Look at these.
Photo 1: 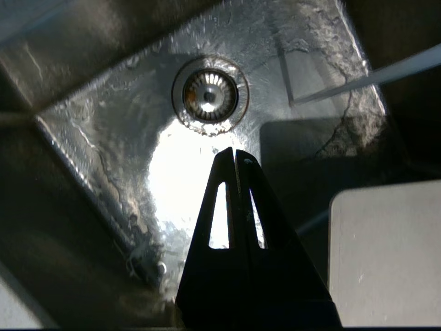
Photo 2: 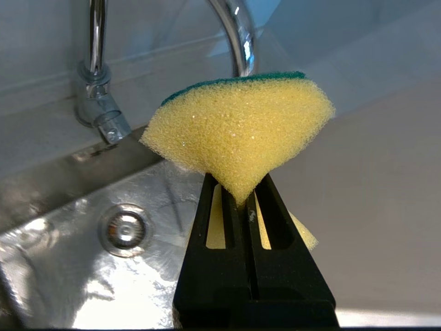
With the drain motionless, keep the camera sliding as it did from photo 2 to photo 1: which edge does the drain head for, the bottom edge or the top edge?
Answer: The top edge
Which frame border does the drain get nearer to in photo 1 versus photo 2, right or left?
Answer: Right
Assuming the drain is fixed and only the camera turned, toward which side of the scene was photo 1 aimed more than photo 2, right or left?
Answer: Left
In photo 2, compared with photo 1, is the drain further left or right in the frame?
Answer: Left
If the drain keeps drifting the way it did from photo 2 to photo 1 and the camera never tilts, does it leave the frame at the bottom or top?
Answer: Top
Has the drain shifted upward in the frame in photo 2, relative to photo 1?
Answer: No
